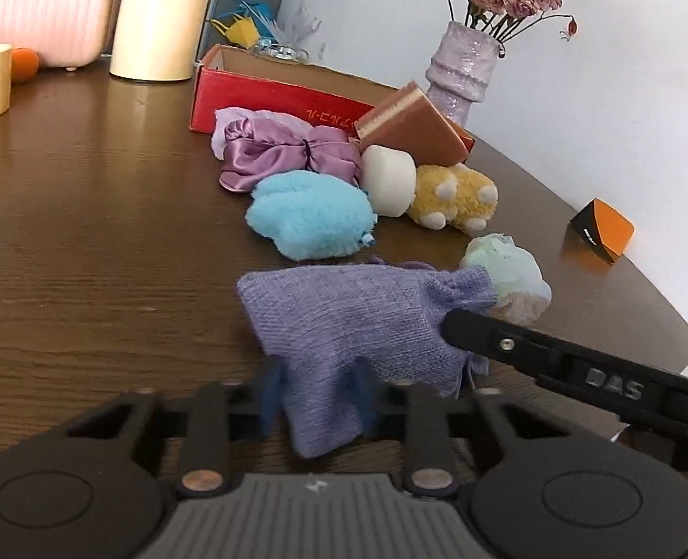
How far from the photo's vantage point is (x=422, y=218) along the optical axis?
1.133 ft

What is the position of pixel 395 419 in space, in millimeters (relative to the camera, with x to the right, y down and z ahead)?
(13, 35, 93)

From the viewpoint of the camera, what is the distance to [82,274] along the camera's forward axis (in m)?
0.180

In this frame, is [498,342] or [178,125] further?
[178,125]

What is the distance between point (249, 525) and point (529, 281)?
23.5 cm

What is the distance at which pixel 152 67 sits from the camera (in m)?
0.468

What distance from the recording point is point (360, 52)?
1.536 metres

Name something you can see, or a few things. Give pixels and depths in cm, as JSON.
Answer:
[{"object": "brown sponge block", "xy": [414, 130], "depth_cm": 31.9}, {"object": "blue plush toy", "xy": [311, 214], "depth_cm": 24.6}, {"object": "purple knitted cloth", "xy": [353, 322], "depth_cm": 15.8}, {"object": "red cardboard box", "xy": [269, 99], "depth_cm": 36.7}, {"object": "yellow spotted plush", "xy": [456, 196], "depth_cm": 34.5}, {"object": "white round sponge", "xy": [390, 180], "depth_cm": 30.5}]

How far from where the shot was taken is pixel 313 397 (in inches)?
5.69

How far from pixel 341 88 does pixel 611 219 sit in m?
0.516

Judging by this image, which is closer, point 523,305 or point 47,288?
point 47,288

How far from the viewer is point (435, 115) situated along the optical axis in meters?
0.312

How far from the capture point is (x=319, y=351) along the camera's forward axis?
0.493ft

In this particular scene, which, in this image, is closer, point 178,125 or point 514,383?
point 514,383

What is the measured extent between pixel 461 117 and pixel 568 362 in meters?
0.760

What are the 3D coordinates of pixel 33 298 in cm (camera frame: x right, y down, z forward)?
(-15.8, 1.1, 15.5)

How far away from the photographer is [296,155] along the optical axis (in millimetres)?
299

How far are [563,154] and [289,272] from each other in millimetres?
805
